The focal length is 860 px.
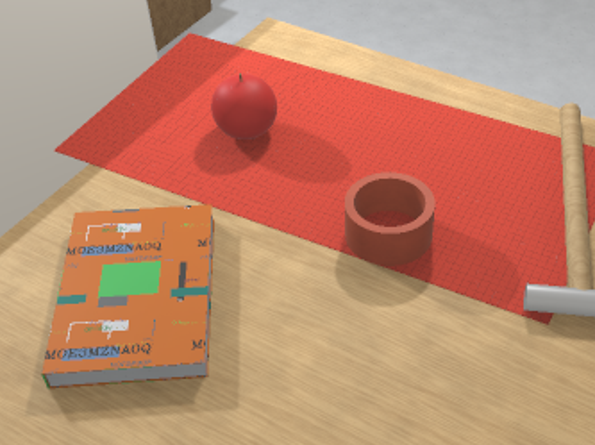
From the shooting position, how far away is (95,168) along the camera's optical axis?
41.24 inches

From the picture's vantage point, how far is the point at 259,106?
1025 millimetres

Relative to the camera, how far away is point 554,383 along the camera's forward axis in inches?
30.90

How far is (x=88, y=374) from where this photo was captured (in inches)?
31.81

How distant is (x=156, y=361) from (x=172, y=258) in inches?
5.25

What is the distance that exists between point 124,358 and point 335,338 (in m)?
0.200

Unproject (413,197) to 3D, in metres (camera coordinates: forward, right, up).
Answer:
(0.936, 0.127, 0.027)

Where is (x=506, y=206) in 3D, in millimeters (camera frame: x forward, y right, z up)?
(961, 236, 18)

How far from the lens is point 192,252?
904 millimetres

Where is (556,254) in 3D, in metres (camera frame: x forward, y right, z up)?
(0.903, 0.276, -0.034)

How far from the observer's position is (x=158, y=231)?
0.930 meters

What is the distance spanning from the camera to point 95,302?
2.825ft

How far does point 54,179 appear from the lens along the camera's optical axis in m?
1.383

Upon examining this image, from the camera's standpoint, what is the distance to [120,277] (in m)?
0.884

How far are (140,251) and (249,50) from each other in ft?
1.366

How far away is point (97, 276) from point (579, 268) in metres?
0.488
